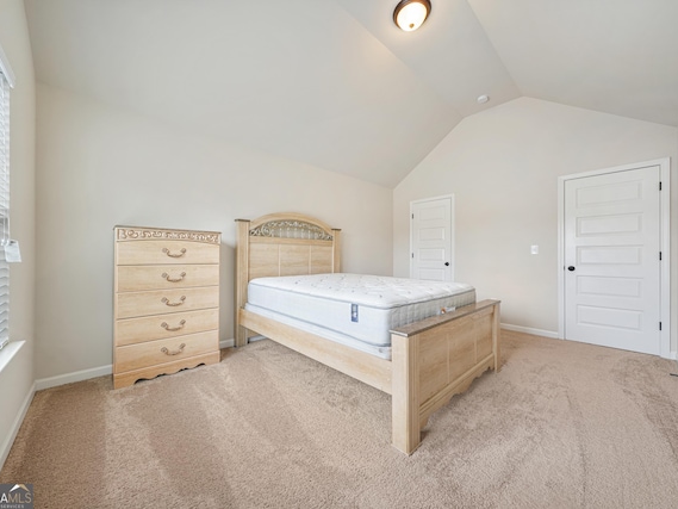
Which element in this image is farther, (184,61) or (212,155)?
(212,155)

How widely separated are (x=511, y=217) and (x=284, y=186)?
2.96m

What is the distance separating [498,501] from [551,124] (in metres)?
3.88

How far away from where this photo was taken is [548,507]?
111 centimetres

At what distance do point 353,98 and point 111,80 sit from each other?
210cm

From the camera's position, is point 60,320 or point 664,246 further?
point 664,246

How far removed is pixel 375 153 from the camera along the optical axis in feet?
13.1

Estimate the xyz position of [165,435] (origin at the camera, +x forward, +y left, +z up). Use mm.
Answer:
(1523, 936, -971)

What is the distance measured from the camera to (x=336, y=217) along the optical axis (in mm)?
4136

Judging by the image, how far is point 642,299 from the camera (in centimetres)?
288

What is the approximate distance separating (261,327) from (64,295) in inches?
58.1

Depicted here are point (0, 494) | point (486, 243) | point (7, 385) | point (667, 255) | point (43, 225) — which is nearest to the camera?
point (0, 494)

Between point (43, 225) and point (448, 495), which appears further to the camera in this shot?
point (43, 225)

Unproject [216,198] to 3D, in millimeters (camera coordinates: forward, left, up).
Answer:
(2911, 1263, 578)

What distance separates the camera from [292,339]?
7.21 ft

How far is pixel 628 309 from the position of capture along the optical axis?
2954mm

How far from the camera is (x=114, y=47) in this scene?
1.99 meters

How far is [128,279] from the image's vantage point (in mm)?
2060

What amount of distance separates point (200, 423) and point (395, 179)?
4190 millimetres

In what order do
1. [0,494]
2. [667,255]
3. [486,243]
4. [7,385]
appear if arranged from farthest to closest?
[486,243], [667,255], [7,385], [0,494]

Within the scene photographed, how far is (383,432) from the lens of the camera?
61.5 inches

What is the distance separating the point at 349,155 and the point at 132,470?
11.9 ft

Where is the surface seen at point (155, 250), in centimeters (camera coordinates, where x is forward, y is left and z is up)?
(217, 141, 3)
